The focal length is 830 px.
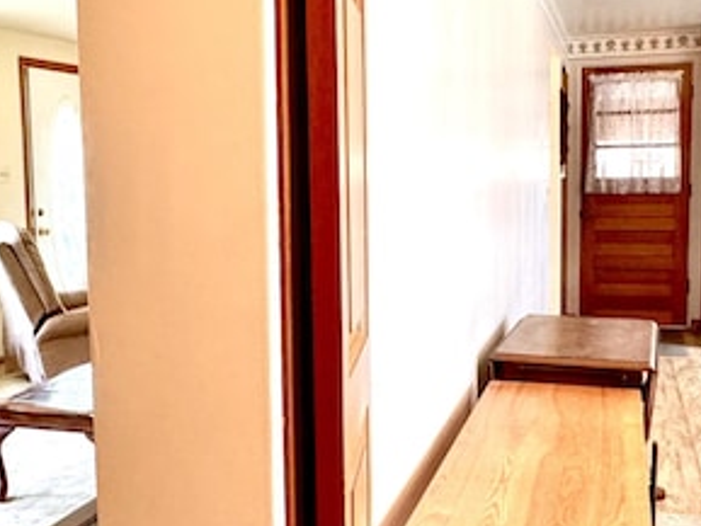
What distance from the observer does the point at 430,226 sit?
6.20 feet

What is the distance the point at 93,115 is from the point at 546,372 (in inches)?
76.9

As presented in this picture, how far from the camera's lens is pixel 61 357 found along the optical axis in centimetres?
415

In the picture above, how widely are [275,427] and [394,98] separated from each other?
2.88 ft

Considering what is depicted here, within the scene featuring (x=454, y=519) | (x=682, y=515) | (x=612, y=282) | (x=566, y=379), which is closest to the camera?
(x=454, y=519)

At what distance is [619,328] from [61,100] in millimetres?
4653

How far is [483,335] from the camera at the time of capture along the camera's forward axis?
2711 millimetres

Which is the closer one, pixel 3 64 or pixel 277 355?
pixel 277 355

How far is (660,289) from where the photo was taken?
6547 mm

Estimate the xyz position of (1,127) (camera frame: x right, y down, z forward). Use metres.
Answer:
(-2.36, -0.92, 5.50)

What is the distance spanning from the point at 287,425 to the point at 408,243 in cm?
86

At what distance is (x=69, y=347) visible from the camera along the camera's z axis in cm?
417

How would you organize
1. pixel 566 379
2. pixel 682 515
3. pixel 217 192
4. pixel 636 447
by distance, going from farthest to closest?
pixel 682 515 > pixel 566 379 > pixel 636 447 > pixel 217 192

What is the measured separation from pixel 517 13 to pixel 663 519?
2.09 m

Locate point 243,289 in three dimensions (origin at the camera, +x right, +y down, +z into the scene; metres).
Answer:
(-0.11, 0.03, 0.85)

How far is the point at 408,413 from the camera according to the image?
68.3 inches

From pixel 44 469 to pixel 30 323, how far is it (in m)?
0.86

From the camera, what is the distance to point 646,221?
652 cm

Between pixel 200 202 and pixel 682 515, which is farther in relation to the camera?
pixel 682 515

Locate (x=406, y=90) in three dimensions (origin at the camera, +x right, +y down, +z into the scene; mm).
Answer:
(109, -343, 1658)

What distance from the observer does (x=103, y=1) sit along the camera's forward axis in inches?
33.4

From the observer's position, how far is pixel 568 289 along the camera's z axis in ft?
21.9

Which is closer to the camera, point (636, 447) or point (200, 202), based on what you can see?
point (200, 202)
